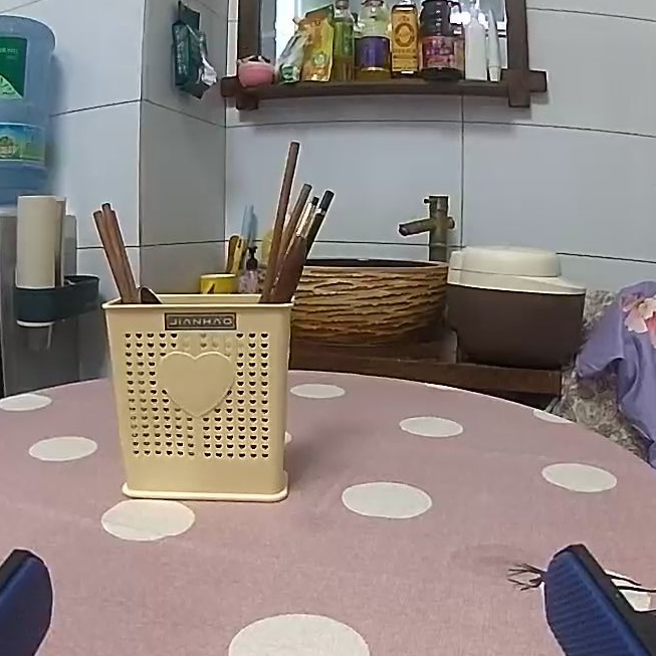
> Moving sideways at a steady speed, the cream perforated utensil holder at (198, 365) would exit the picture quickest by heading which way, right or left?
left
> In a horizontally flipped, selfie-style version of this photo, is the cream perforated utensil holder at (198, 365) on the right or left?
right
